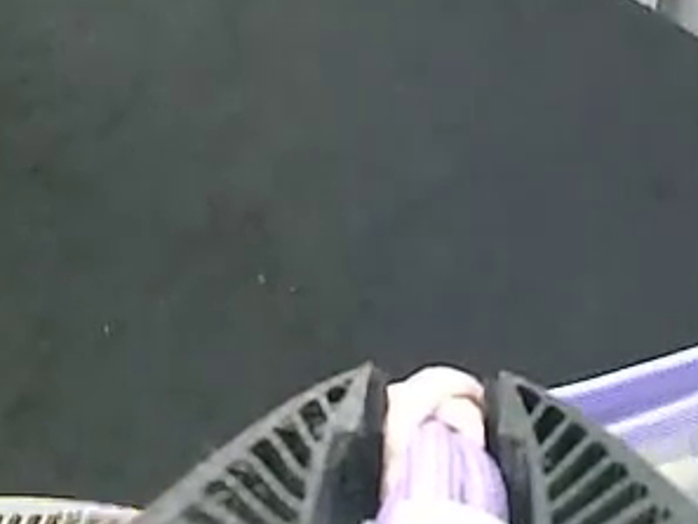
### How far is point x=426, y=445 from me, looking through this camera? Use inches.
4.8 inches

### How far is point x=400, y=299 from me, looking through this camera? Use inches.
16.2 inches

### How far is point x=90, y=254 from me, looking through this camera? Use inches.
16.4 inches

